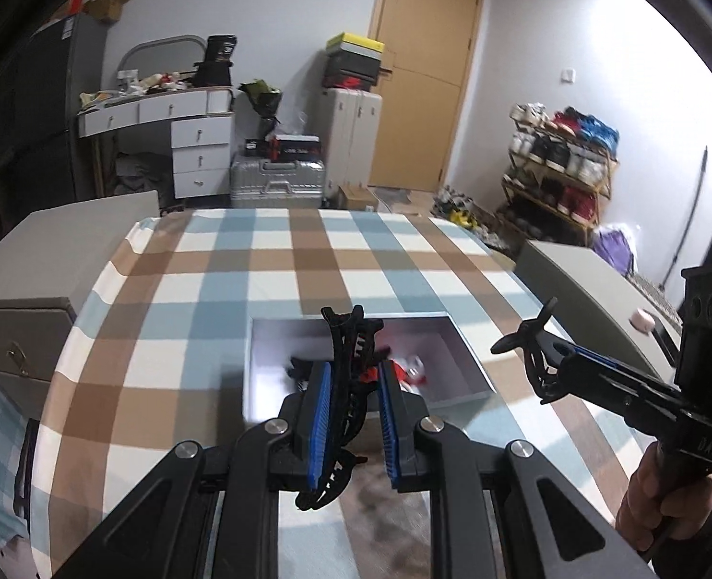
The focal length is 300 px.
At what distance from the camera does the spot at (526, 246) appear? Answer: 55.1 centimetres
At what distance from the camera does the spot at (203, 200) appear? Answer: 149.7 centimetres
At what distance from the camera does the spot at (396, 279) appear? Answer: 42.3 centimetres
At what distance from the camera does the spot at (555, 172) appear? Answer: 128.0 centimetres
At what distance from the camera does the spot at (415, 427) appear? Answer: 7.8 centimetres
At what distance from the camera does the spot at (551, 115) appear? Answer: 133.3 centimetres
